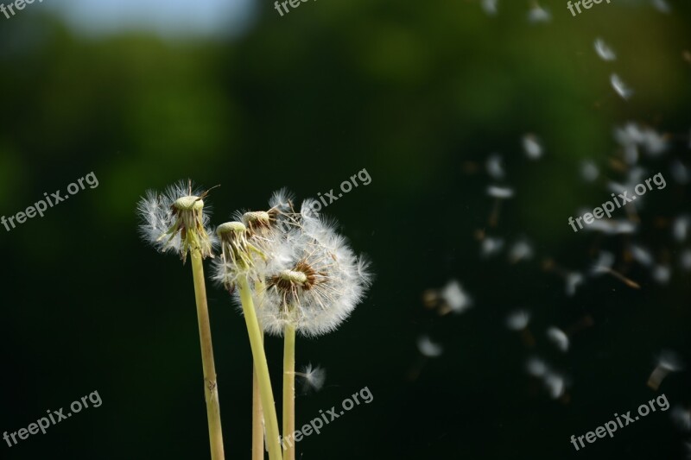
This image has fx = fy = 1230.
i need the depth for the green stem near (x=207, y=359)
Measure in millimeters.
about 424 mm
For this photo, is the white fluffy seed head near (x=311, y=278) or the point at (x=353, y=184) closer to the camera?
the white fluffy seed head near (x=311, y=278)
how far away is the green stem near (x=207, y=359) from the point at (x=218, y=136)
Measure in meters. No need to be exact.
about 0.23 m
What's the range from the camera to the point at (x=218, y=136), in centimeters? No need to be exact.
about 63 cm
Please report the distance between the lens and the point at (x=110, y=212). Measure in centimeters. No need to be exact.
about 62 cm
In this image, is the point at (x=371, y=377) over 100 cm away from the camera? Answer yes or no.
no
